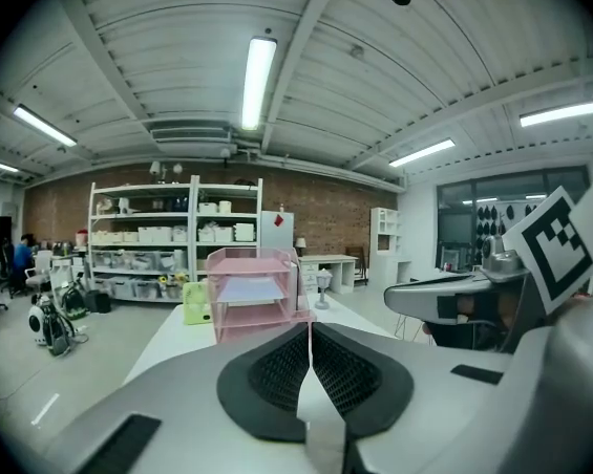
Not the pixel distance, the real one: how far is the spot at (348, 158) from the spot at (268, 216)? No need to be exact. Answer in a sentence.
The distance of the spot at (348, 158) from the spot at (268, 216) is about 225 centimeters.

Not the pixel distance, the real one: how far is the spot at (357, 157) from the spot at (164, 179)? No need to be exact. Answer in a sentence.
The distance of the spot at (357, 157) from the spot at (164, 179) is about 375 centimeters.

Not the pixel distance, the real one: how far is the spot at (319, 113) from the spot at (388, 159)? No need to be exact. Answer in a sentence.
The distance of the spot at (319, 113) from the spot at (388, 159) is about 174 centimeters.

